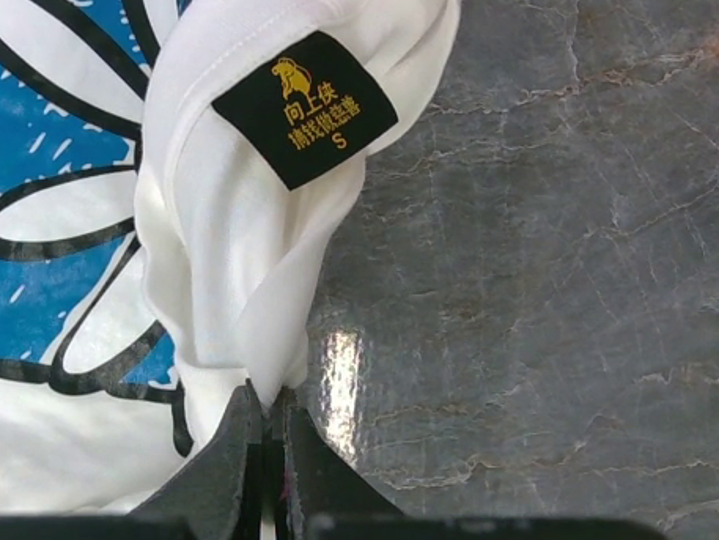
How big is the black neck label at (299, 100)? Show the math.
Actual size: about 2.9 cm
Edge pixels: (269, 61), (344, 160)
Size in pixels = sqrt((344 - 269)^2 + (160 - 61)^2) = 124 px
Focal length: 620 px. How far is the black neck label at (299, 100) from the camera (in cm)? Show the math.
Depth = focal length * actual size / size in pixels = 620 * 2.9 / 124 = 14.5 cm
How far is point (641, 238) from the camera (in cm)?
25.9
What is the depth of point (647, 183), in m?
0.26
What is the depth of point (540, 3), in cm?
25.1
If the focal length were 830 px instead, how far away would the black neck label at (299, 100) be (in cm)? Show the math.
Depth = focal length * actual size / size in pixels = 830 * 2.9 / 124 = 19.4 cm
